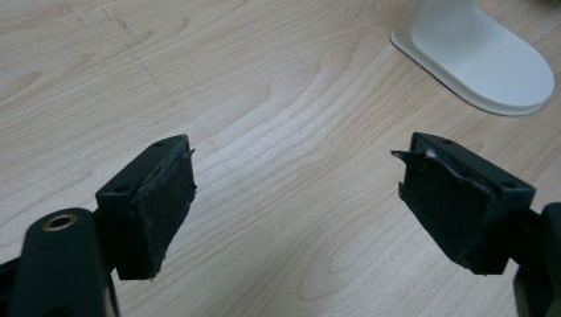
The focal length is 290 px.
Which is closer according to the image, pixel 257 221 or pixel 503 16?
pixel 257 221

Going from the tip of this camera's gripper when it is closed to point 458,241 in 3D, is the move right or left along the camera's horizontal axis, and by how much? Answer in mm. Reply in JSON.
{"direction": "right", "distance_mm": 46}

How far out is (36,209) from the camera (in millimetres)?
158

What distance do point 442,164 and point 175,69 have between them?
196 mm

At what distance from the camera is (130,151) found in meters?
0.18

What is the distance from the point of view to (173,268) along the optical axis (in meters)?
0.15

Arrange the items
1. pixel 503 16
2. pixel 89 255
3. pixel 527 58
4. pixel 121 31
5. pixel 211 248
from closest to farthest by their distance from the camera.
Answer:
pixel 89 255, pixel 211 248, pixel 121 31, pixel 527 58, pixel 503 16

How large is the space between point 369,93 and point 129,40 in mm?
195

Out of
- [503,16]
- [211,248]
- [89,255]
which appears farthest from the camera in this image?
[503,16]

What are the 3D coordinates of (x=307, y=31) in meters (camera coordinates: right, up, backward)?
(0.024, 0.114, -0.256)

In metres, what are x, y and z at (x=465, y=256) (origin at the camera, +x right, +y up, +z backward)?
(0.051, -0.027, -0.078)

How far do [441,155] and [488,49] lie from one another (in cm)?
23.7

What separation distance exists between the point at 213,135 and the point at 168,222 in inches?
4.54

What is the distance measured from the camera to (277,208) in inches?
6.90

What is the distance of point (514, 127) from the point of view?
23.0 cm

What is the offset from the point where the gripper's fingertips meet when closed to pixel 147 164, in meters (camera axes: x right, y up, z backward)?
(-0.043, -0.006, 0.026)

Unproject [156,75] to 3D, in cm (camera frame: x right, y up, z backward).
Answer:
(-9.2, 6.1, -21.2)

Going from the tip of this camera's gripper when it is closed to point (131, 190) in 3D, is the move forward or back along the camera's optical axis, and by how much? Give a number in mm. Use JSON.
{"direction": "back", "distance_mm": 39}

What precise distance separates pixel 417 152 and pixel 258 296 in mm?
109

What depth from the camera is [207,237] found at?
162 millimetres

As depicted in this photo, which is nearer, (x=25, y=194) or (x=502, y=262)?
(x=502, y=262)

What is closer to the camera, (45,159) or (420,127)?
(45,159)

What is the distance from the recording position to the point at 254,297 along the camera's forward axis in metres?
0.15

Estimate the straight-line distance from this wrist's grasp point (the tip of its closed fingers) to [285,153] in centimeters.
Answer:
8.6

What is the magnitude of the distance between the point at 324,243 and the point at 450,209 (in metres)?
0.10

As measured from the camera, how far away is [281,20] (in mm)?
258

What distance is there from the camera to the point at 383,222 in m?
0.18
